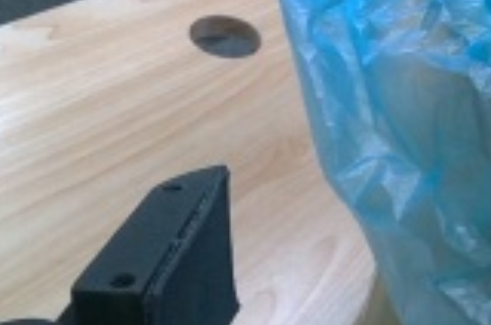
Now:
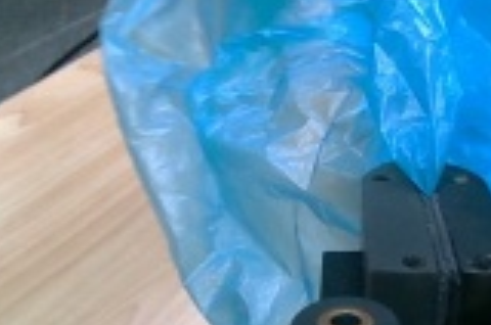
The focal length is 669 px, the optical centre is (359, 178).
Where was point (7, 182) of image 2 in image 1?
[26, 91]
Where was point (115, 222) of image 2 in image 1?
[141, 145]
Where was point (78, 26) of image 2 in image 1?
hidden
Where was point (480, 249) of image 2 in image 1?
on the gripper
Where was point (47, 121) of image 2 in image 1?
[79, 38]
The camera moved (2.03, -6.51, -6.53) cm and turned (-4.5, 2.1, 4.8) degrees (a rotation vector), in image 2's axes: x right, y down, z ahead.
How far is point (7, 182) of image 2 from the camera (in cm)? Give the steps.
Match in image 1: (26, 91)
Lens distortion: small
With the camera's turn undone = (26, 91) rotated by (4.5, -2.1, -4.8) degrees = (-18, 65)
Parallax in y = 65 − 182 = -117 px
Pixels from centre = 65 − 178 = -113 px
Depth = (focal length × move down − pixels from centre × move ahead) ÷ parallax = (669 × (-6.51) − (-113) × (-6.53)) ÷ (-117) = (-4355.19 − 737.89) ÷ (-117) = -5093.08 ÷ (-117) = 43.5 cm
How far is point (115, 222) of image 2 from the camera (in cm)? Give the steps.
Match in image 1: (141, 145)
Lens distortion: small
With the camera's turn undone = (141, 145) rotated by (4.5, -2.1, -4.8) degrees = (108, 111)
Parallax in y = 111 − 222 = -111 px
Pixels from centre = 111 − 178 = -67 px
Depth = (focal length × move down − pixels from centre × move ahead) ÷ parallax = (669 × (-6.51) − (-67) × (-6.53)) ÷ (-111) = (-4355.19 − 437.51) ÷ (-111) = -4792.7 ÷ (-111) = 43.2 cm
